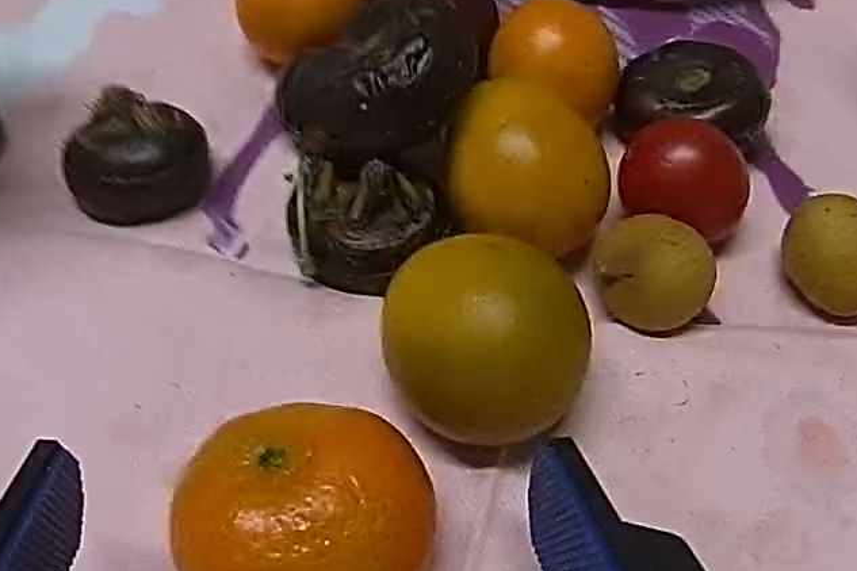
<question>If every pixel's x is replaced by image width minus x, does the mandarin at (301, 528) then sit to the right or left of the yellow-green orange at (488, 338)?
a) left b) right</question>
<answer>b)</answer>
<question>If the image were flipped horizontally, which would be further left, the yellow-green orange at (488, 338) or the mandarin at (301, 528)?
a) the mandarin b) the yellow-green orange</question>
<answer>b)</answer>
